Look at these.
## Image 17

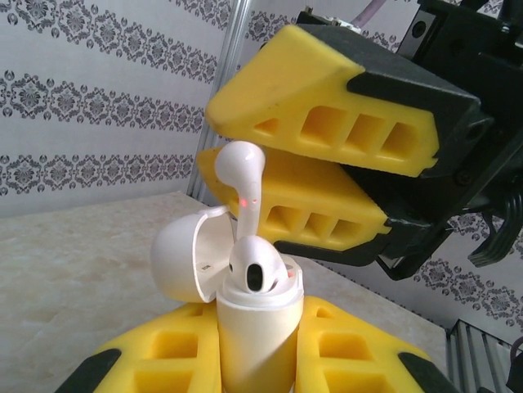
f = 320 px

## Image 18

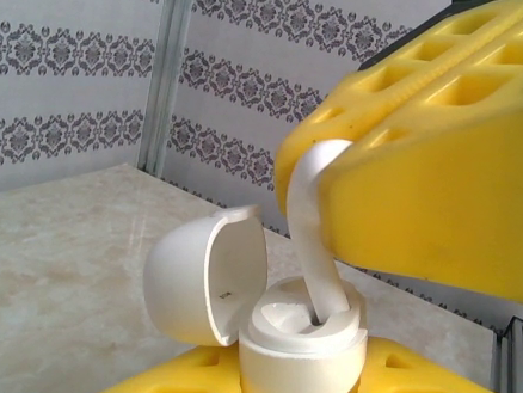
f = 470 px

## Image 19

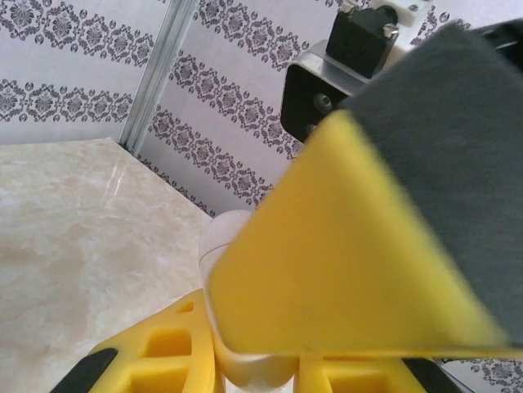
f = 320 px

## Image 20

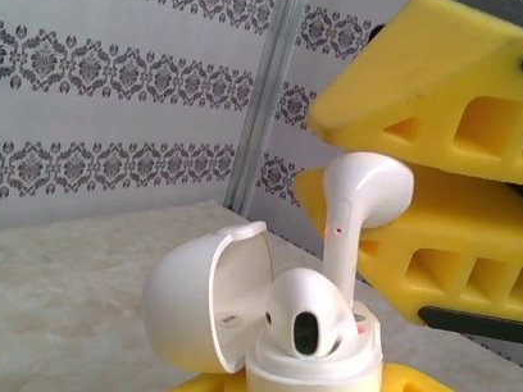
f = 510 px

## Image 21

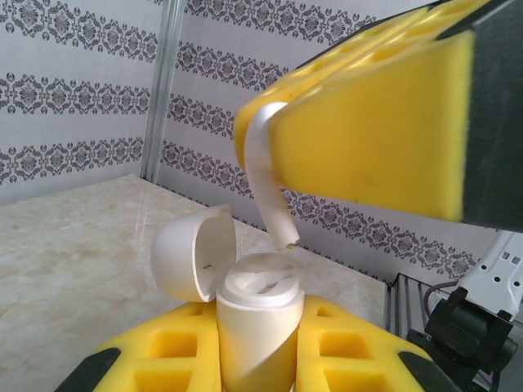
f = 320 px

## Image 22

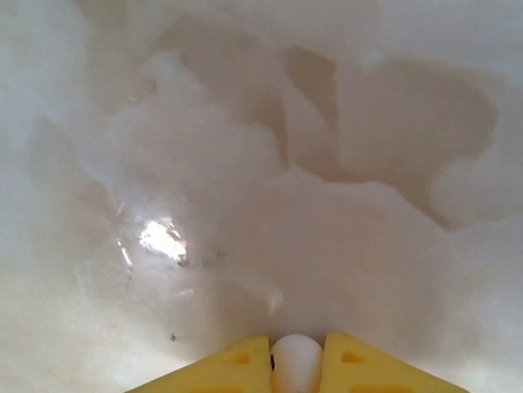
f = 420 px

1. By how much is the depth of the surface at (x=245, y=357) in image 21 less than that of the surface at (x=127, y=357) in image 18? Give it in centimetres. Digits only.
39.0
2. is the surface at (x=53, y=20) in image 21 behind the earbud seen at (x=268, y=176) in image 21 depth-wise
yes
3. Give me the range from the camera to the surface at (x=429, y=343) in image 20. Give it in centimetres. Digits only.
62.6
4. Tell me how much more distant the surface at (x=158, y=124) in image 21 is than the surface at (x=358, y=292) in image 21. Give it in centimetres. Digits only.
27.0
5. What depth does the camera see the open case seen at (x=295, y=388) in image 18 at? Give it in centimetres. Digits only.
6.9
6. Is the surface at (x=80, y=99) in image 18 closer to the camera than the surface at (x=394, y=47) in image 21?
no
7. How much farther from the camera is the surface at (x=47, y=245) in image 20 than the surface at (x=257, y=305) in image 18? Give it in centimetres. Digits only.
54.1
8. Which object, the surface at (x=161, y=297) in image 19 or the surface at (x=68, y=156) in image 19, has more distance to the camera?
surface at (x=68, y=156) in image 19
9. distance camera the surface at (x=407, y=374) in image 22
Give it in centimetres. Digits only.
7.0
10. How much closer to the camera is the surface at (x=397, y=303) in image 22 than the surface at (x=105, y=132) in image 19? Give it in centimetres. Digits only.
62.6
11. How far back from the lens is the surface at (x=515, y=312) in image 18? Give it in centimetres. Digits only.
70.8
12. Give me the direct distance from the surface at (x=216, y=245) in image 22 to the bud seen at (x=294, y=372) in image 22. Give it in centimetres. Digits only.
3.0
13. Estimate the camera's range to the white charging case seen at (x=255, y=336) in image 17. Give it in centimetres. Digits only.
6.9
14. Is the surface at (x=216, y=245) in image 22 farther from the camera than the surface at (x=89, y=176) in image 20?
no
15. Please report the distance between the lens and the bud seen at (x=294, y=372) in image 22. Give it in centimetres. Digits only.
8.5
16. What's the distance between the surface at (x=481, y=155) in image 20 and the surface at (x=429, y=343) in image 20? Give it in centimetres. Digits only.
60.0
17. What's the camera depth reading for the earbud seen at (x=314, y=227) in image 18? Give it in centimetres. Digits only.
7.9
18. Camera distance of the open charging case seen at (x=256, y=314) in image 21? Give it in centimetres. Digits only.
6.8
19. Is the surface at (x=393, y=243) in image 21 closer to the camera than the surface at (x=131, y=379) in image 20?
no
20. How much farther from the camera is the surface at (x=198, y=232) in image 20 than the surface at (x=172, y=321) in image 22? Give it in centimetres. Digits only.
68.5
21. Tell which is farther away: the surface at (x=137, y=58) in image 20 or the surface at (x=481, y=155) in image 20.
surface at (x=137, y=58) in image 20
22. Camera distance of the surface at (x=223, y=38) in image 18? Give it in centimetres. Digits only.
85.5
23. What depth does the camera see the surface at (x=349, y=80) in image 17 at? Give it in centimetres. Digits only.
7.6
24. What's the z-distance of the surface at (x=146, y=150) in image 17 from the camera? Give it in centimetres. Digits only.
76.6
